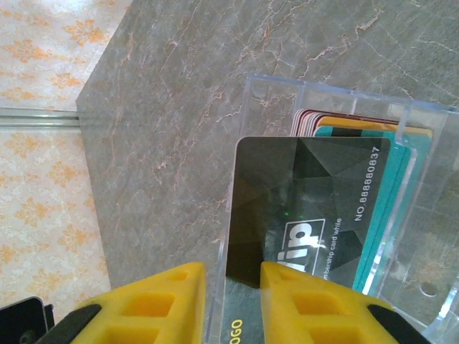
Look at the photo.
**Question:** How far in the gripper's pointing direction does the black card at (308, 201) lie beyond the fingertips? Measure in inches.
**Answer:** Close to 0.3 inches.

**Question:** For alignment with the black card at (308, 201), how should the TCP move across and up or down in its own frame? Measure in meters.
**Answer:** Shift 0.024 meters to the right and 0.023 meters up.

